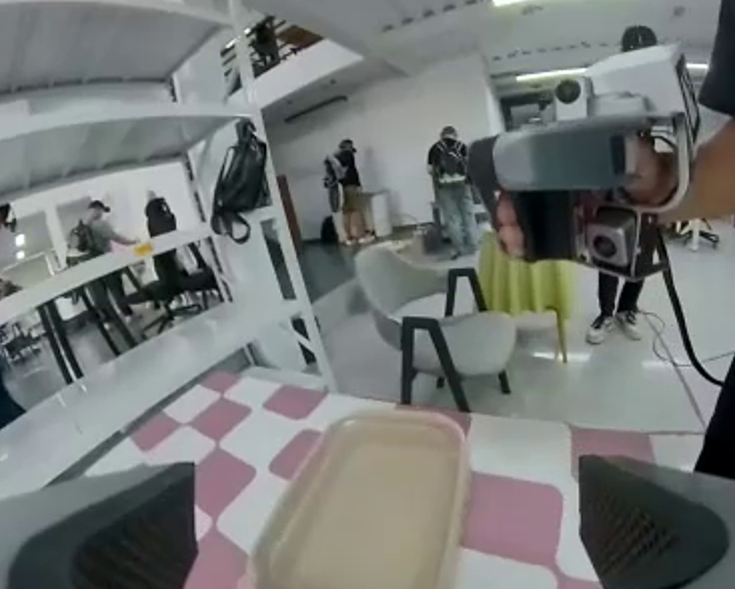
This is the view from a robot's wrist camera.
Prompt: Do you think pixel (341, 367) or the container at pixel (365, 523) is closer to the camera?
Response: The container at pixel (365, 523) is closest.

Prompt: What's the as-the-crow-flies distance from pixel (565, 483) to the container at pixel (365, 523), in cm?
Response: roughly 16.2 centimeters

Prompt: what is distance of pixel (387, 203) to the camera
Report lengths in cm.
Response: The depth is 501.5 centimeters.

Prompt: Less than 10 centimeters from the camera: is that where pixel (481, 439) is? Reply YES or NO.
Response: NO

